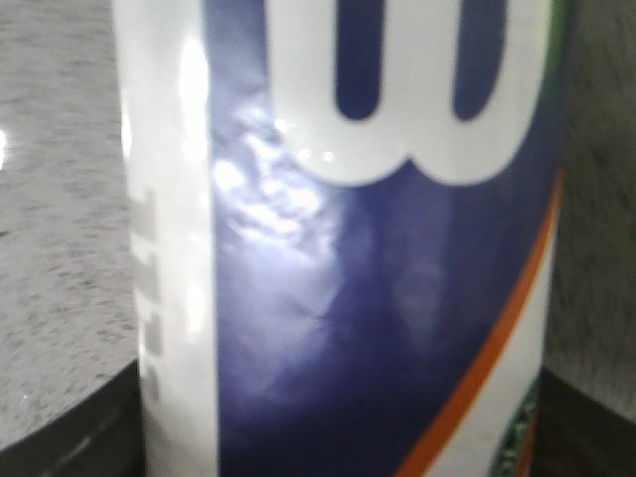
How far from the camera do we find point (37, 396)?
0.207 metres

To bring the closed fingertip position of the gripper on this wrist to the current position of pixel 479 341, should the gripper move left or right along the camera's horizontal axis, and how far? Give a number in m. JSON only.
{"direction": "right", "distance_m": 0.018}

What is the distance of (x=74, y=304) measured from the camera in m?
0.196

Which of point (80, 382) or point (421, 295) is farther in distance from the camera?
point (80, 382)

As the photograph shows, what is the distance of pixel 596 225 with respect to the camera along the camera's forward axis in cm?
15.1

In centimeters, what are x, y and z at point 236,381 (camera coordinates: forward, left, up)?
(6.1, 1.0, -1.9)

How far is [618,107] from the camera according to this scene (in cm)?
14.5

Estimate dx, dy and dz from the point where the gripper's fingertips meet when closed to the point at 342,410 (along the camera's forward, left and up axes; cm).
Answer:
(-5.6, 0.0, 0.9)

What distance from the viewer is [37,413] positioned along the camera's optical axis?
0.209 metres

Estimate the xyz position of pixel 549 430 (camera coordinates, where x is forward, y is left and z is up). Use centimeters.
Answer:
(6.8, -3.2, -2.8)

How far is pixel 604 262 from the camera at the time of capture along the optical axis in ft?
0.501

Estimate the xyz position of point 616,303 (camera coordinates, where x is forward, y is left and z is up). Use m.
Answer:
(0.154, -0.094, -0.024)

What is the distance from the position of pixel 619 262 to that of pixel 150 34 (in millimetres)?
151

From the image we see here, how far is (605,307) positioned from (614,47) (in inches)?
3.08

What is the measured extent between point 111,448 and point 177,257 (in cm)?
2.7

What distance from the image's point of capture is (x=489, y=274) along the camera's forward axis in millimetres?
62

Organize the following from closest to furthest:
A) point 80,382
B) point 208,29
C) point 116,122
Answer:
point 208,29 → point 116,122 → point 80,382

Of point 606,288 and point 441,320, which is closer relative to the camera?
point 441,320

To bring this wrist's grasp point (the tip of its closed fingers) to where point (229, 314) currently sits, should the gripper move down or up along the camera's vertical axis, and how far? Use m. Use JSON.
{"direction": "up", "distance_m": 0.021}

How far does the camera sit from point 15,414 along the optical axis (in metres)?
0.211

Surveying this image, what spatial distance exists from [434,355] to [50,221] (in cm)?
17.6

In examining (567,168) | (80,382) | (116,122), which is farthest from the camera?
(80,382)

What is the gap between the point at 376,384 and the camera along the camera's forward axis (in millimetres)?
60

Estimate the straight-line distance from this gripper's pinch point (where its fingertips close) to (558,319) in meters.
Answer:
0.087
